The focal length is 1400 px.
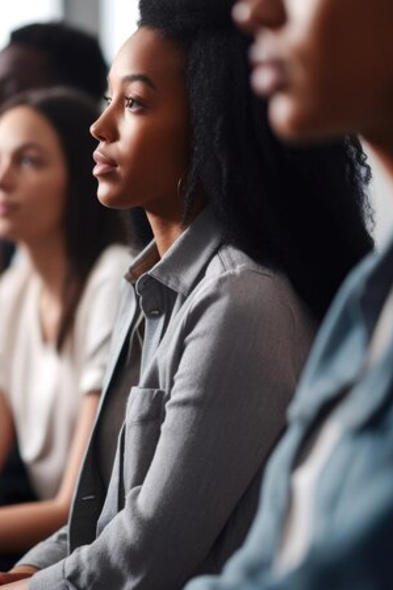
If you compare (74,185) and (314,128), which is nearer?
(314,128)

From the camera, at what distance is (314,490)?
929 millimetres

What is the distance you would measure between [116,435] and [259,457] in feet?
1.08

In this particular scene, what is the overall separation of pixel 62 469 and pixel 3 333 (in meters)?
0.31

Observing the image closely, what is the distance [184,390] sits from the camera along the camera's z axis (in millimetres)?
1452

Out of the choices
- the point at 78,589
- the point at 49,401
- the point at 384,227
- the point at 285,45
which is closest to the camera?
the point at 285,45

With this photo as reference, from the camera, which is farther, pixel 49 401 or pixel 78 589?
pixel 49 401

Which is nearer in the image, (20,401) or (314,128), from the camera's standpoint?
(314,128)

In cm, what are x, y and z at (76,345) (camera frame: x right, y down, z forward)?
(-21, 9, 251)

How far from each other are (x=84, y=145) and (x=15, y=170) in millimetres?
140

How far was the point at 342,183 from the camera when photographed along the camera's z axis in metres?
1.61

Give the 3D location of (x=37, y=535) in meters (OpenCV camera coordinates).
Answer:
(-0.25, 0.38, 2.23)

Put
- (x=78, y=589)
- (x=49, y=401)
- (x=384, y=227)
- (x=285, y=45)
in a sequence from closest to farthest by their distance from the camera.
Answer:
1. (x=285, y=45)
2. (x=78, y=589)
3. (x=49, y=401)
4. (x=384, y=227)

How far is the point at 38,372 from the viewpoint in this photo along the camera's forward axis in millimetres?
2571

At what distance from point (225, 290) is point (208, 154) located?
172 mm

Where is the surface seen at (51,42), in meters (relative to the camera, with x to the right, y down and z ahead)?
(-0.32, -0.56, 3.09)

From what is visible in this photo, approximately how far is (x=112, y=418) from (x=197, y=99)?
0.41 meters

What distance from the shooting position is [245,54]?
61.8 inches

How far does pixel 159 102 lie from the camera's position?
1640mm

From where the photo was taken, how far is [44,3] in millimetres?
4357

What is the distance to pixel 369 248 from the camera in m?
1.61

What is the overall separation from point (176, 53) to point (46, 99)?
3.42 feet

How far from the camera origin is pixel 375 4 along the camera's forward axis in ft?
2.97
